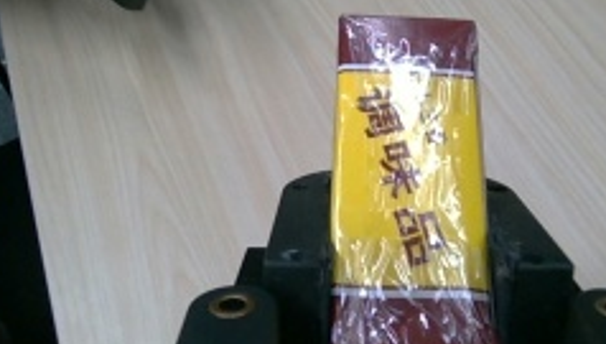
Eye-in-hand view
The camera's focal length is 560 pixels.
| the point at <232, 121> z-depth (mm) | 362 |
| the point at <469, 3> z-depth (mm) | 390 |
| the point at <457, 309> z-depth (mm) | 77 |
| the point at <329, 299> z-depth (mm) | 79 |
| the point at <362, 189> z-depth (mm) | 87 |
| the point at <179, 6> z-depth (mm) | 424 |
